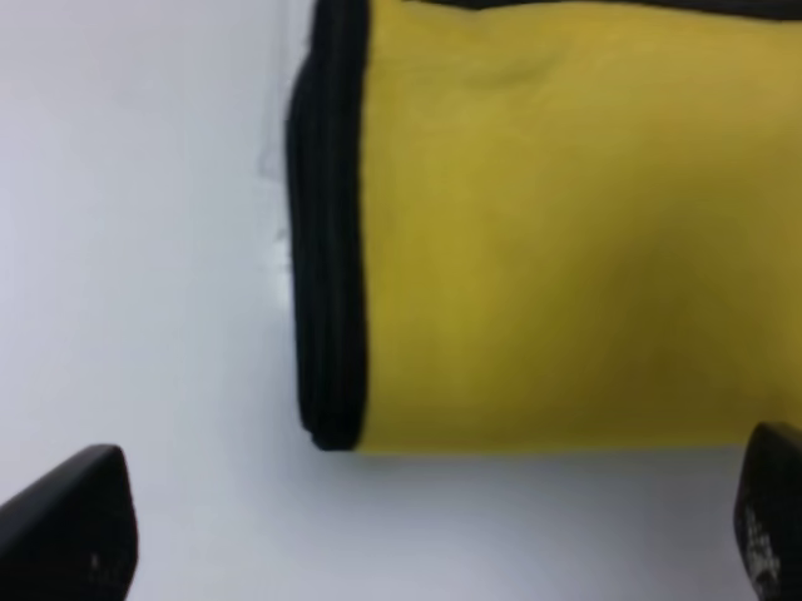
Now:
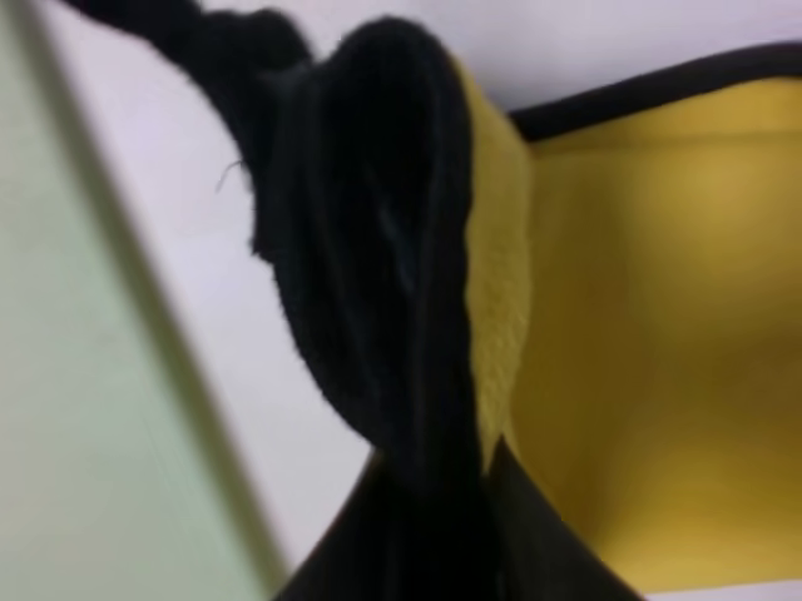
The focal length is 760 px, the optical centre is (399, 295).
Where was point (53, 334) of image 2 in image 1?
out of view
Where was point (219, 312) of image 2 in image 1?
out of view
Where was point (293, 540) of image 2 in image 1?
out of view
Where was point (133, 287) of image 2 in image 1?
out of view
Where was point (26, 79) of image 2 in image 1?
out of view
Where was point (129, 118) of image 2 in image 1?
out of view
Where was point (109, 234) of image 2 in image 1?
out of view
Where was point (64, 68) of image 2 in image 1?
out of view
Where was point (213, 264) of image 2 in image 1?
out of view
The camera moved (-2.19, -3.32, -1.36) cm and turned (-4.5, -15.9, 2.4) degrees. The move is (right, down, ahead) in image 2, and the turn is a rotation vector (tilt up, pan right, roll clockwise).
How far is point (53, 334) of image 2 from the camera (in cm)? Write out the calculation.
In image 1: out of view, so can't triangulate
Depth by eye ≈ 25.3 cm
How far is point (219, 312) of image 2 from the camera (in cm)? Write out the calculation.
In image 1: out of view, so can't triangulate
Depth by eye ≈ 25.4 cm
